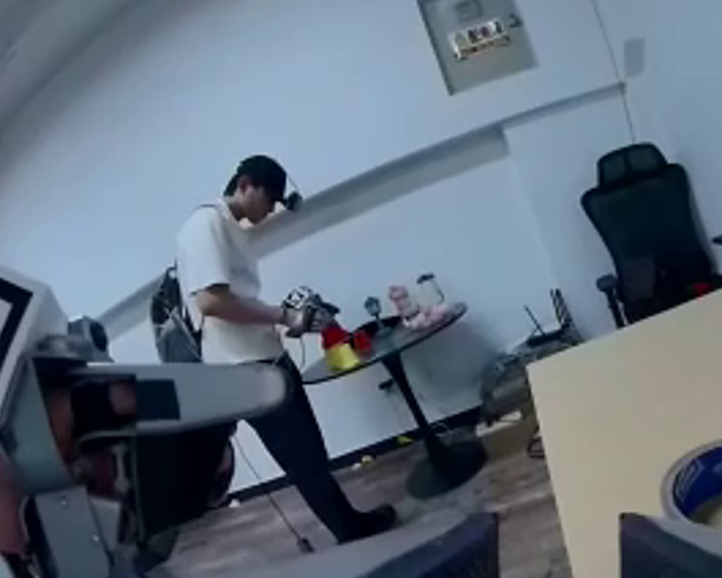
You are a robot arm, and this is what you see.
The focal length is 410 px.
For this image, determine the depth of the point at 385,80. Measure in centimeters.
~201.2 cm.
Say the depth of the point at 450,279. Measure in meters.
~2.124 m.
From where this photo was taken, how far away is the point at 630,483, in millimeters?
~260 mm.
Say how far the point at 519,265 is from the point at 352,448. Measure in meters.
~1.457 m.
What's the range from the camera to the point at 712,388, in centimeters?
~30.0 cm.
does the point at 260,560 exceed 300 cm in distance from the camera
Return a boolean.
False
